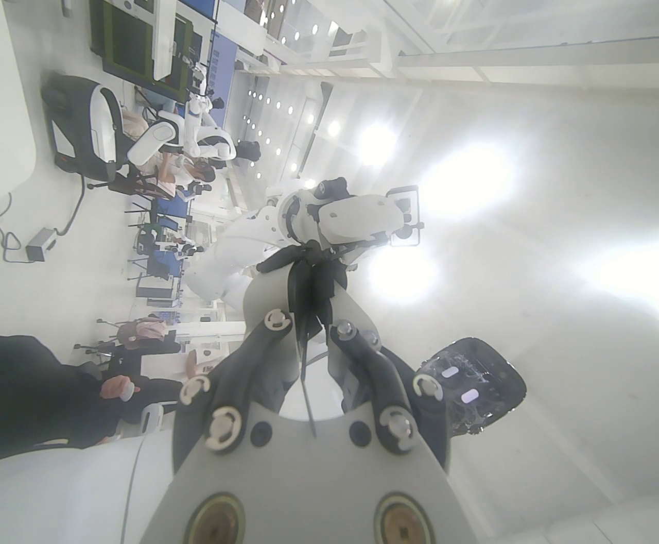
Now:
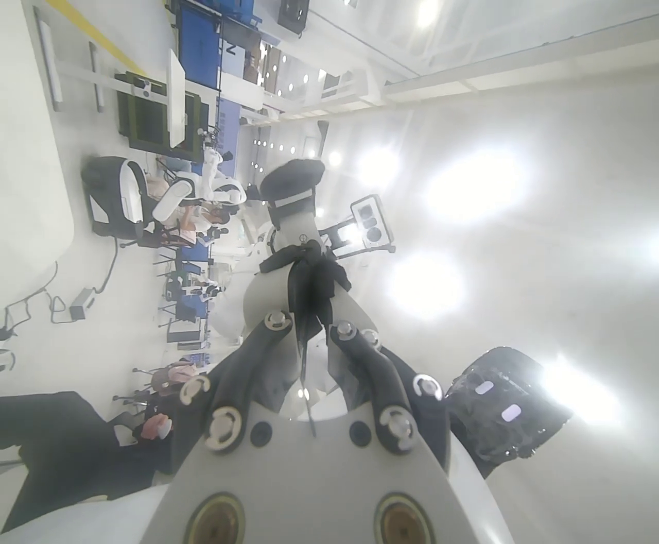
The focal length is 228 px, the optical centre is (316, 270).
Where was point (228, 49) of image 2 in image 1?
out of view
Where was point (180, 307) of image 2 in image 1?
[152, 262]
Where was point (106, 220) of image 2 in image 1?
[72, 154]
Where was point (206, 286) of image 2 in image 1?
[182, 244]
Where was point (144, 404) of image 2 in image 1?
[108, 355]
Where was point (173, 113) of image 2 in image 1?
[159, 38]
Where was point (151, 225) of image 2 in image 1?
[124, 168]
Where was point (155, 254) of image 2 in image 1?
[127, 201]
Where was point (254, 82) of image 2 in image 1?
[256, 21]
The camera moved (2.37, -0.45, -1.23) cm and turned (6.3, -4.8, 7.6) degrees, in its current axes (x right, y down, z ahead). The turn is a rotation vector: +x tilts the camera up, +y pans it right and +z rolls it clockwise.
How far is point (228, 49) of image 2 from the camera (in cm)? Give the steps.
In image 1: out of view, so can't triangulate
Depth ≈ 471.9 cm
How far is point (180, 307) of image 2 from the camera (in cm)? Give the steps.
In image 1: (152, 262)
Lens distortion: small
Corrected for the turn = (152, 262) rotated by (-6.3, 4.8, -7.6) degrees = (180, 306)
Shift in y = 306 - 307 = -1 px, too small to triangulate
Depth ≈ 483.2 cm
